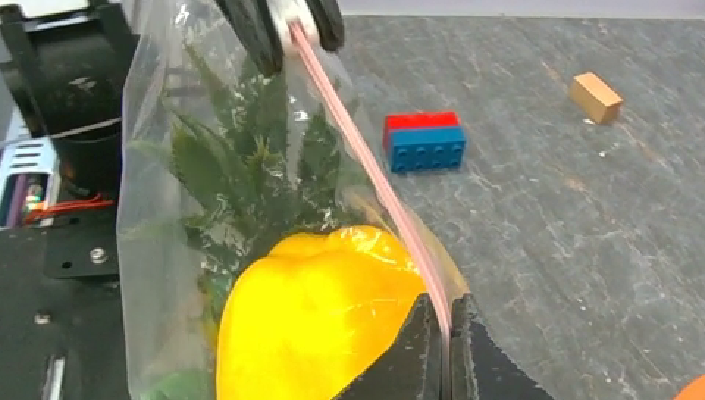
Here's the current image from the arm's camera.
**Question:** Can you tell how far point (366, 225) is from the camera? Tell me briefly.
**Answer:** 18.2 cm or so.

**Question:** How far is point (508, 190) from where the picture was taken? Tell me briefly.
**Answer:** Looks like 54.3 cm.

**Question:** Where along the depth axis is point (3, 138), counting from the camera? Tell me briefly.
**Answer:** 55.6 cm from the camera.

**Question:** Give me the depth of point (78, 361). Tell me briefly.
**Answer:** Roughly 42.3 cm from the viewpoint.

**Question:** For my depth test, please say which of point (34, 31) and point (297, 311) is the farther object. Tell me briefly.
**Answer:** Probably point (34, 31).

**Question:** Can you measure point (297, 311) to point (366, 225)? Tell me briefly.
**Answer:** Estimated: 3.0 cm.

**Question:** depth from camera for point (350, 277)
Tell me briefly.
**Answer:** Approximately 17.6 cm.

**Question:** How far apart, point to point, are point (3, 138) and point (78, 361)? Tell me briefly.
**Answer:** I'd say 22.5 cm.

